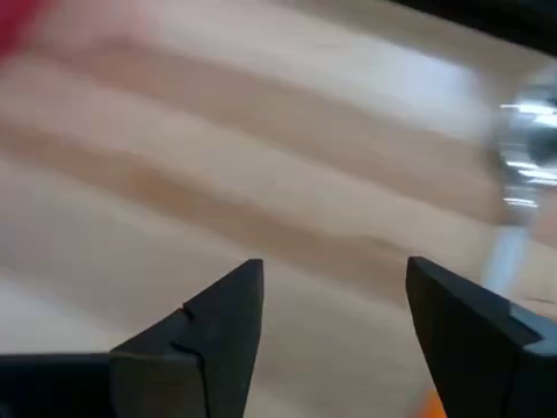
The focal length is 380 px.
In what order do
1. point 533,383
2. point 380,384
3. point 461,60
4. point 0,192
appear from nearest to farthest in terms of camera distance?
point 533,383 → point 380,384 → point 0,192 → point 461,60

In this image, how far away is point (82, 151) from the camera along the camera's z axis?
162mm

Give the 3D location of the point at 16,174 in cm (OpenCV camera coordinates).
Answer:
(-10.6, -1.4, 15.9)

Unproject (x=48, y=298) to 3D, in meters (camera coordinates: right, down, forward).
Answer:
(-0.084, 0.033, 0.143)

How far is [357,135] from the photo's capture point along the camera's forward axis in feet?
0.538

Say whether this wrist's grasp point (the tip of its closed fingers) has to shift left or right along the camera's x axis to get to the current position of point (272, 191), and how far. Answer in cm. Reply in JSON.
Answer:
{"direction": "left", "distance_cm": 2.0}

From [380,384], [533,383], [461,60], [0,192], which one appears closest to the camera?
[533,383]

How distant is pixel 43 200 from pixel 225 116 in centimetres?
8.1

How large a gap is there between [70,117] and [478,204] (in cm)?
17.9

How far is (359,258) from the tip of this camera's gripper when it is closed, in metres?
0.041

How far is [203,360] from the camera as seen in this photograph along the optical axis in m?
0.060

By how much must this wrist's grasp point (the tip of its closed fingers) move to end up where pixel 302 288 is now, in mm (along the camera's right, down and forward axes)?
(-8, 12, 34)

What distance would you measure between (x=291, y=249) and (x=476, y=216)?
0.256 feet

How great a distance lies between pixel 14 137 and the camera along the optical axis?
0.164 meters

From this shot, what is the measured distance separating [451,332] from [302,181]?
0.302ft

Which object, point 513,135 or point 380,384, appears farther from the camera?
point 513,135

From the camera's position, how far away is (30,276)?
14.5 cm

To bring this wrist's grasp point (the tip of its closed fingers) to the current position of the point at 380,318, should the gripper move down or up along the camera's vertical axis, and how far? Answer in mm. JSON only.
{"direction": "down", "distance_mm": 23}

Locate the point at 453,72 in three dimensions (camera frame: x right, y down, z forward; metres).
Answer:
(0.084, -0.065, 0.175)

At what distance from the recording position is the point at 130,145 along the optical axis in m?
0.163

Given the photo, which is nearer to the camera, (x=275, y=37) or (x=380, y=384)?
(x=380, y=384)

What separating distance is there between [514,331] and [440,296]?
2.1 centimetres

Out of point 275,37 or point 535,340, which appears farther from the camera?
point 275,37

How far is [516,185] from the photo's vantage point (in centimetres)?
15.6

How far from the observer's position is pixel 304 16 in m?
0.186

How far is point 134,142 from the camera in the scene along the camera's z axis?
16.4 cm

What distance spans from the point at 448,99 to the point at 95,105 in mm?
159
